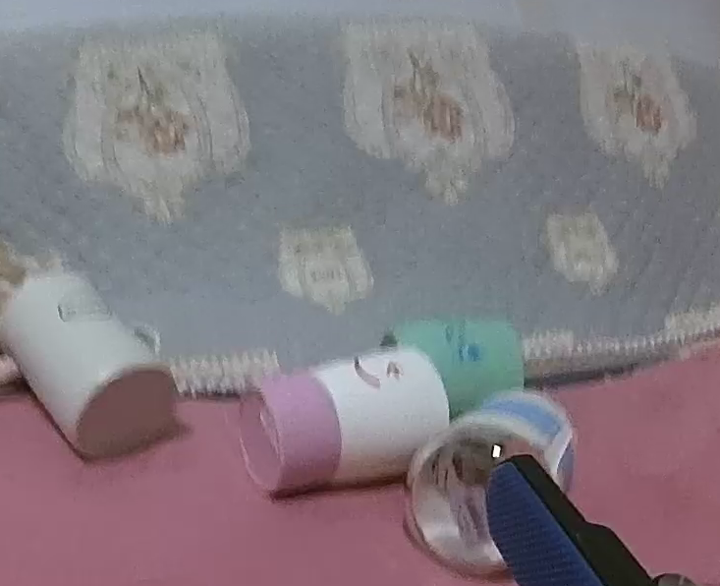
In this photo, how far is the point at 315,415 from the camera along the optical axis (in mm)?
315

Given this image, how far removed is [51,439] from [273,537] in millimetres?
167

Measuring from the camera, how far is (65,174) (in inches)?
21.68

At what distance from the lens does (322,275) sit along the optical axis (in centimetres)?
57.7

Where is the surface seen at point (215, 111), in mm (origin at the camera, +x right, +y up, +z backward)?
(-142, 185, -582)

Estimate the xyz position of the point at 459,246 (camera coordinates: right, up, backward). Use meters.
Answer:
(0.102, 0.047, -0.610)

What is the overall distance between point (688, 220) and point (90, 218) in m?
0.690

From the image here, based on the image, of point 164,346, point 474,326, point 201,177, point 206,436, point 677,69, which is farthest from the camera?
point 677,69

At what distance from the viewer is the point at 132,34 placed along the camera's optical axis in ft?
1.868

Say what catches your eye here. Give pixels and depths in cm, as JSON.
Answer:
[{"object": "green cup", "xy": [462, 363], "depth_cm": 40.6}, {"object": "pink-and-white cup", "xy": [344, 427], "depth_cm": 31.8}, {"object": "white mug", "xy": [88, 373], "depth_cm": 31.1}]

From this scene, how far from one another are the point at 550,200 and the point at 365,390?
0.404 metres

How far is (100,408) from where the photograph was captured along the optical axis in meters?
0.312

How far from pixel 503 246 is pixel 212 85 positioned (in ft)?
1.124

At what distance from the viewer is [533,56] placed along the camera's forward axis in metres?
0.650

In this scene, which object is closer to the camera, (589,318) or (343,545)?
(343,545)

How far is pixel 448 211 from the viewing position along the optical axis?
616 millimetres

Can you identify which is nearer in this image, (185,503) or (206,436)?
(185,503)

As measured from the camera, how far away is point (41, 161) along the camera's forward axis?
1.791 ft
